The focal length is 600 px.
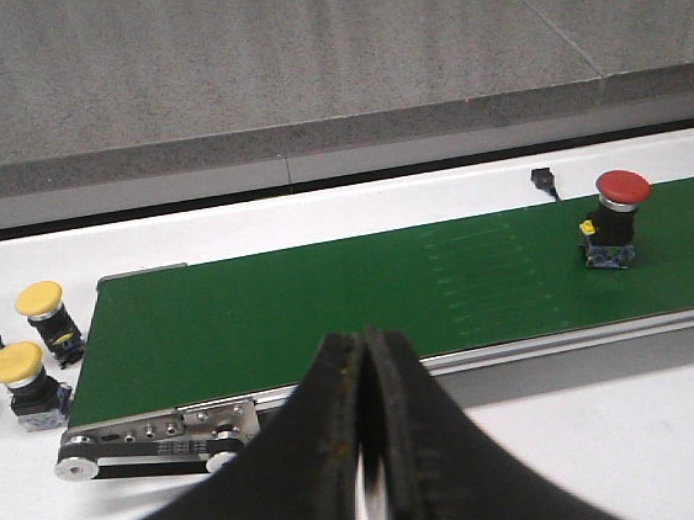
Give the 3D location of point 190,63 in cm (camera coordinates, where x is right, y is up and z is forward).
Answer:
(-20.7, 26.1, 79.9)

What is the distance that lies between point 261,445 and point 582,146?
29.32 inches

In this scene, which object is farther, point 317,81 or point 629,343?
point 317,81

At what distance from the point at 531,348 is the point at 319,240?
0.279 m

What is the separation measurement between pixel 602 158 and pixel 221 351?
50.7 centimetres

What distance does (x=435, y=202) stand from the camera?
2.244 ft

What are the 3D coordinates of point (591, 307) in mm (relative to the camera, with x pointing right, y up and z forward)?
(186, -36, 460)

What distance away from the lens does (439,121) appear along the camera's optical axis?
0.681 m

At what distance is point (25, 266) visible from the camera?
670 millimetres

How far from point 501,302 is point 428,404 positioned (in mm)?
399

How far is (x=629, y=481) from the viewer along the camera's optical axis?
1.414 ft

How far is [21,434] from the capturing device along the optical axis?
1.678 ft

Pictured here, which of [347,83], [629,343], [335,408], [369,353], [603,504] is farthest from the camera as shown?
[347,83]

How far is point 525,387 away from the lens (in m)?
0.496

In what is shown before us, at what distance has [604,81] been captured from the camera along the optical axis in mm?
672

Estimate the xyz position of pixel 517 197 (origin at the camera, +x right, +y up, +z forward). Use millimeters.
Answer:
(191, 70, 674)

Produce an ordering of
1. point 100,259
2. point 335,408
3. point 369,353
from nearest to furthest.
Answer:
point 335,408 < point 369,353 < point 100,259

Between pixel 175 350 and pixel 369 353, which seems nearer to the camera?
pixel 369 353

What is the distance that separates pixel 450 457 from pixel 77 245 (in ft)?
2.267

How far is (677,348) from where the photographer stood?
1.669ft

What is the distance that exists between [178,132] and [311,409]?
62.5cm

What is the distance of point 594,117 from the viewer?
2.345 ft
